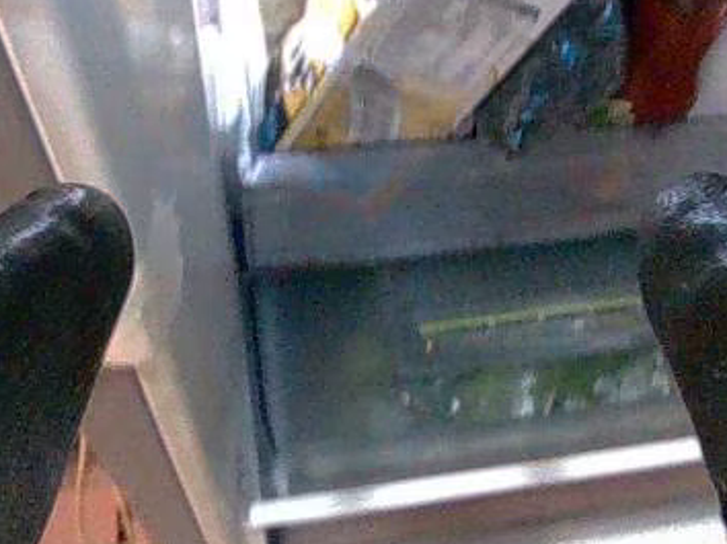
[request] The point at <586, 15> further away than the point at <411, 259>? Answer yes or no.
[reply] no
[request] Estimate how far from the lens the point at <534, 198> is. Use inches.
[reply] 16.7 in from the camera.
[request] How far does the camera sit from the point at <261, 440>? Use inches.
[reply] Roughly 16.5 in.
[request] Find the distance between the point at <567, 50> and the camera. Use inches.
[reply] Around 13.5 in.
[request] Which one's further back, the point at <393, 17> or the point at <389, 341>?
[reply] I'd go with the point at <389, 341>.
